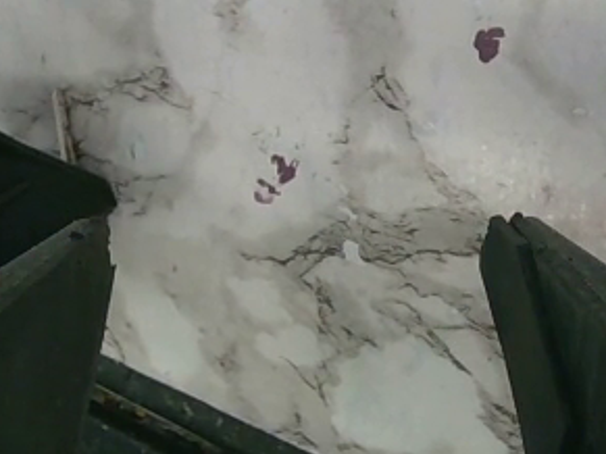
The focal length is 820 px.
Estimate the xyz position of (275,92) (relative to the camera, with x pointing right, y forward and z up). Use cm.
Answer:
(-0.8, 25.2, 4.2)

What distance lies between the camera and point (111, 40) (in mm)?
290

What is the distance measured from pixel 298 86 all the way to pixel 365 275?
61 mm

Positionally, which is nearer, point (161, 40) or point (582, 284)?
point (582, 284)

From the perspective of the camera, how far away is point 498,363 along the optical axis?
8.97 inches

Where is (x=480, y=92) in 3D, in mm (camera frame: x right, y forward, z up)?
(47, 211, 35)

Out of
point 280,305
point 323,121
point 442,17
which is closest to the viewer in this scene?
point 442,17

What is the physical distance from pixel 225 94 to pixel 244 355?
0.293ft

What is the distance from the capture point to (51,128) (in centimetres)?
32.2

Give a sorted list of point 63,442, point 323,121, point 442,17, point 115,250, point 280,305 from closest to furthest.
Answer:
point 63,442 < point 442,17 < point 323,121 < point 280,305 < point 115,250

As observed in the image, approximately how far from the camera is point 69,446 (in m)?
0.13

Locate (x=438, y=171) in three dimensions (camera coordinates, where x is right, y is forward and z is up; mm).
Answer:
(37, 225, 15)

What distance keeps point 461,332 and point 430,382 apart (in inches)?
0.79

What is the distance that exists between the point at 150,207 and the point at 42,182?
39mm

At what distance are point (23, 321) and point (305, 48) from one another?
0.15m

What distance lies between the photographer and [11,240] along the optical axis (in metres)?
0.27

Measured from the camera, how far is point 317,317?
10.37 inches

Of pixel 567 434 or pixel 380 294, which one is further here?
pixel 380 294

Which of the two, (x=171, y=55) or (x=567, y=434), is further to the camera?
(x=171, y=55)

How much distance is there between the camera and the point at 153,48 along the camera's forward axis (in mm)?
279

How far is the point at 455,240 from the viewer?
227 mm

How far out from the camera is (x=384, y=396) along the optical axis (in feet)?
0.84
